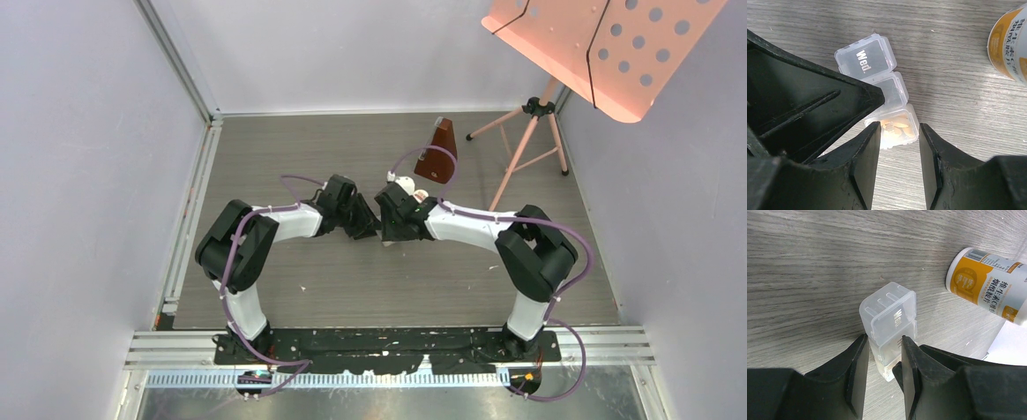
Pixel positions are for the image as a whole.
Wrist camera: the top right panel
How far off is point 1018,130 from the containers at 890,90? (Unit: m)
0.112 m

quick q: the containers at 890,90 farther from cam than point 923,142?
yes

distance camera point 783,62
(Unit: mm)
98 mm

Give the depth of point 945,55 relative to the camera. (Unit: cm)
14.5 cm

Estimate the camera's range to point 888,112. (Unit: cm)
14.9 cm

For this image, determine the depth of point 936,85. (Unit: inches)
6.1 in

